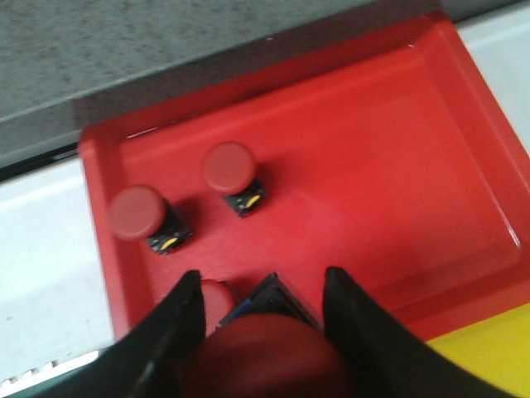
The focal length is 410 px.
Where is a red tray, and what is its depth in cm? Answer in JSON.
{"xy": [394, 169], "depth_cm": 34.2}
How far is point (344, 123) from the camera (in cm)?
35.8
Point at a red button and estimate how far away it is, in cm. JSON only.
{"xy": [228, 166], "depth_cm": 27.5}
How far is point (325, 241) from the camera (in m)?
0.330
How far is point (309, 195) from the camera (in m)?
0.342
